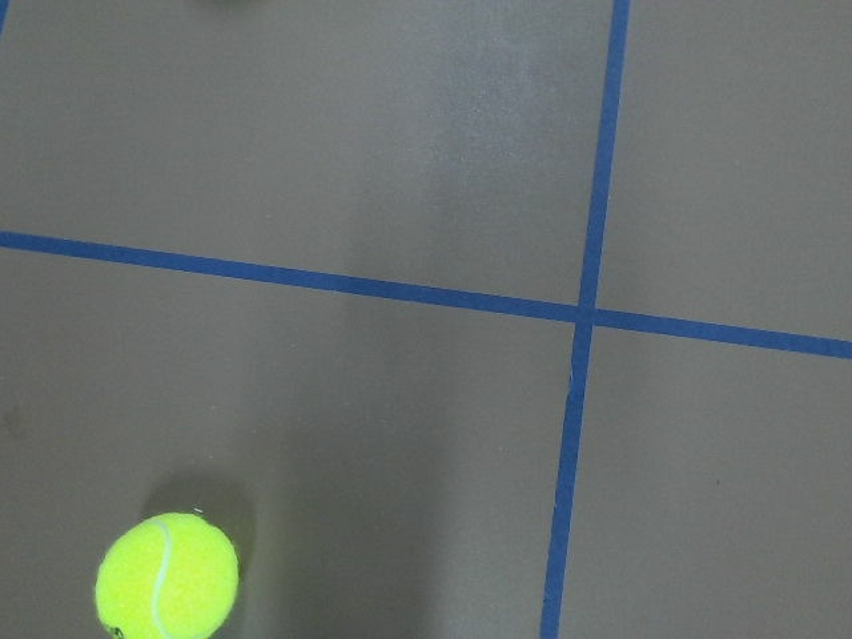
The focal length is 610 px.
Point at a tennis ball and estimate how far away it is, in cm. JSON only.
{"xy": [167, 578], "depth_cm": 29.8}
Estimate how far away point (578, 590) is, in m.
0.34
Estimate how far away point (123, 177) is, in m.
0.39
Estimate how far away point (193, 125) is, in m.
0.39
